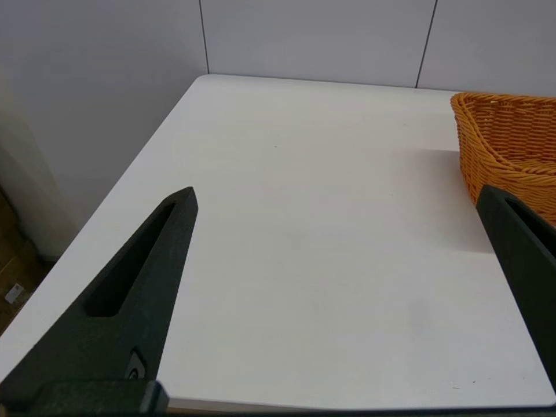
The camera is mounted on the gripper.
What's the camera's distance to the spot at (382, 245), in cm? About 38.0cm.
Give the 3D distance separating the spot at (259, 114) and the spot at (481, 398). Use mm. About 476mm.
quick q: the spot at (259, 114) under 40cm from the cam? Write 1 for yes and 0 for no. 0
